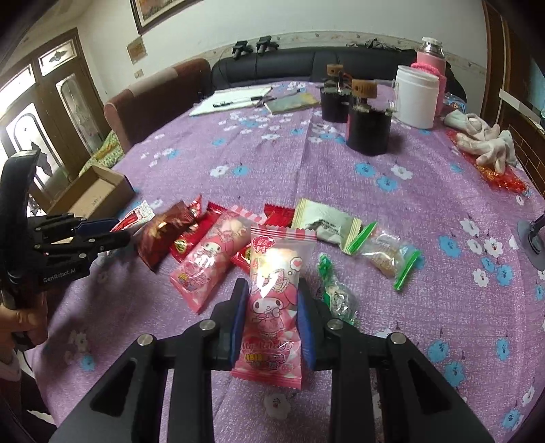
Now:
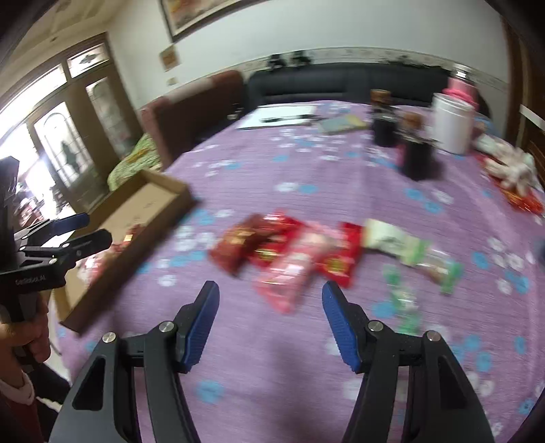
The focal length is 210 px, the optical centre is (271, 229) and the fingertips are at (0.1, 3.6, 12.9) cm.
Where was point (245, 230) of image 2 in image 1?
[163, 221]
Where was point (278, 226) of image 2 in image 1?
[196, 213]
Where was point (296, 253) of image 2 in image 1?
[208, 243]
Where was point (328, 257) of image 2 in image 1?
[244, 246]
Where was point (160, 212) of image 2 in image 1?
[97, 207]
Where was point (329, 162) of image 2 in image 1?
[269, 141]
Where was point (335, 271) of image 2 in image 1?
[250, 263]
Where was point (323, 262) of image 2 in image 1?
[239, 253]
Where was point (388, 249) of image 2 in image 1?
[321, 235]
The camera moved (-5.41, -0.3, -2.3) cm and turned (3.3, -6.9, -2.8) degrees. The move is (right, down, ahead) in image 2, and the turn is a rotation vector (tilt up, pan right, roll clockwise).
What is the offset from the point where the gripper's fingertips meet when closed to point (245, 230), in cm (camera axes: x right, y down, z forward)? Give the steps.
In image 1: (163, 221)
Lens distortion: too large to triangulate
Depth ~ 21.6 cm
Right of the camera = (x - centre x) * depth / focal length = (245 - 271) * 21.6 / 210 = -2.7 cm
Down from the camera = (y - centre y) * depth / focal length = (230 - 229) * 21.6 / 210 = 0.1 cm
From the fingertips = (right, down, depth) - fingertips = (-2.7, 0.1, 21.6) - (0.1, 3.6, 12.9) = (-2.8, -3.5, 8.7) cm
Between the fingers? no
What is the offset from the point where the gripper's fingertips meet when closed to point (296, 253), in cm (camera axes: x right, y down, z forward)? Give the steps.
In image 1: (208, 243)
Lens distortion: small
Corrected for the turn = (208, 243) rotated by (-3.3, 6.9, 2.8) degrees = (234, 252)
Shift in x = 234 - 296 = -62 px
Pixels from centre = 234 - 271 = -37 px
Depth = (focal length * move right - pixels from centre * move ahead) / shift = (210 * (-5.41) - (-37) * (-2.3)) / (-62) = (-1136.1 - 85.1) / (-62) = -1221.2 / (-62) = 19.7 cm
Right of the camera = (x - centre x) * depth / focal length = (296 - 271) * 19.7 / 210 = 2.3 cm
Down from the camera = (y - centre y) * depth / focal length = (253 - 229) * 19.7 / 210 = 2.3 cm
From the fingertips = (right, down, depth) - fingertips = (2.3, 2.3, 19.7) - (0.1, 3.6, 12.9) = (2.2, -1.3, 6.8) cm
Between the fingers? no
